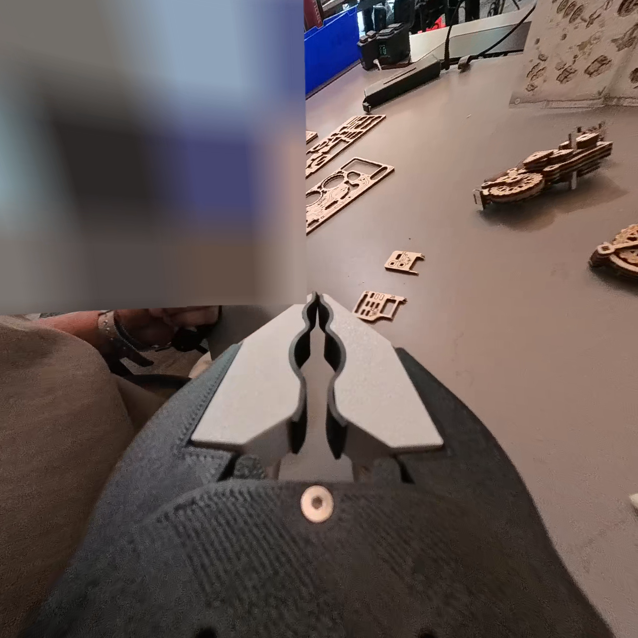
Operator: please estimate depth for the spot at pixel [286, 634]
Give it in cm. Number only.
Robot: 3.7
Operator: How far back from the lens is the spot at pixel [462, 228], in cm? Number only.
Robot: 23.8
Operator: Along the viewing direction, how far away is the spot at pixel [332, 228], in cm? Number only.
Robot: 31.9
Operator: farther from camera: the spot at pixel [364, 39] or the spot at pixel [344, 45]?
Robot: spot at pixel [344, 45]
